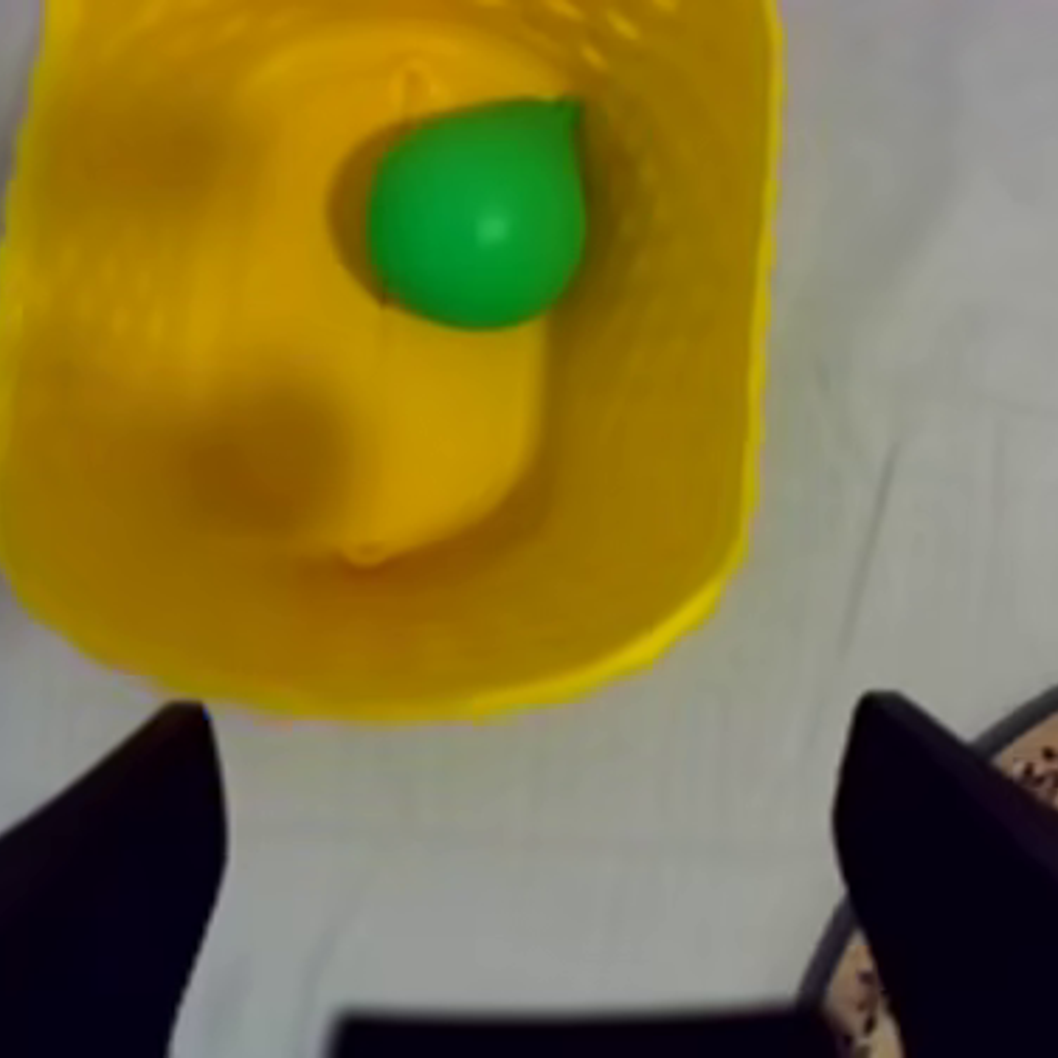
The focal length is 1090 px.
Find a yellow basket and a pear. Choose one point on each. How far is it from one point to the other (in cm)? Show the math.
Yellow basket: at (108, 423), depth ≈ 28.9 cm
Pear: at (474, 209), depth ≈ 29.1 cm
Offset in the image plane ≈ 11.8 cm
Depth offset = 29.1 − 28.9 = 0.2 cm
Distance = √(offset in the image plane² + depth offset²) = √(11.8² + 0.2²) = 11.8 cm
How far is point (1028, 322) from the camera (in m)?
0.390
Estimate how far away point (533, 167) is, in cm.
29.3
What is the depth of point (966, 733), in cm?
39.2
